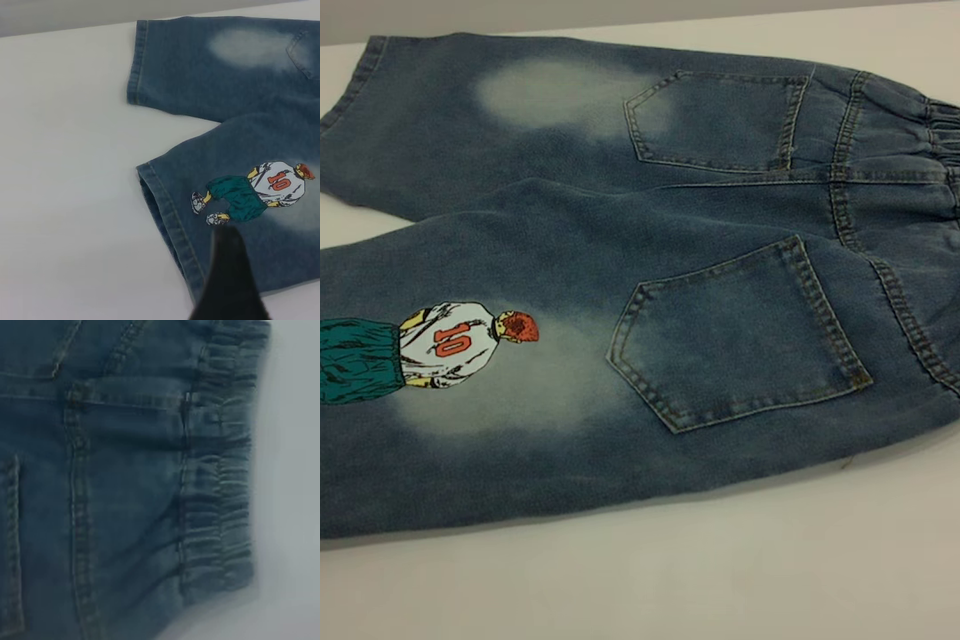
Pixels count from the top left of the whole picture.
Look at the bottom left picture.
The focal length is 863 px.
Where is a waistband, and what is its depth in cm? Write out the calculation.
Pixel: (218, 470)
Opposite edges: (184, 452), (250, 457)
Size in the image = √((250 − 184)² + (457 − 452)²) = 66 px
True size ≈ 4.0 cm
Distance = focal length × true size ÷ size in the image = 863 × 4.0 ÷ 66 = 52.3 cm
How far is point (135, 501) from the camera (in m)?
0.509
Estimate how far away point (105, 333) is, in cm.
60.0
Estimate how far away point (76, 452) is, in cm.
53.8
